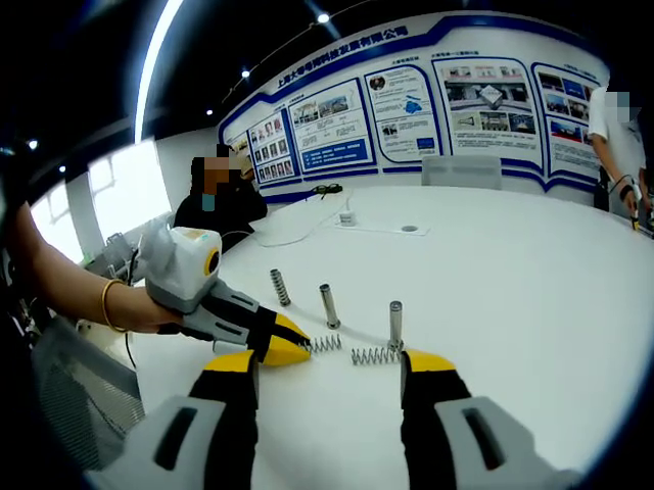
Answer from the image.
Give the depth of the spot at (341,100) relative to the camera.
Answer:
roughly 2.066 meters
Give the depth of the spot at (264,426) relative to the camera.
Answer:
roughly 0.138 meters
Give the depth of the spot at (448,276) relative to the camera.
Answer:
roughly 0.291 meters
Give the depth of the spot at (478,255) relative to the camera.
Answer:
roughly 0.318 meters
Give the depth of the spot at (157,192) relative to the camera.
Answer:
roughly 3.290 meters
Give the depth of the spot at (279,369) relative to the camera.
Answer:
roughly 0.202 meters
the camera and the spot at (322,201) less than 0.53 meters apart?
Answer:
no
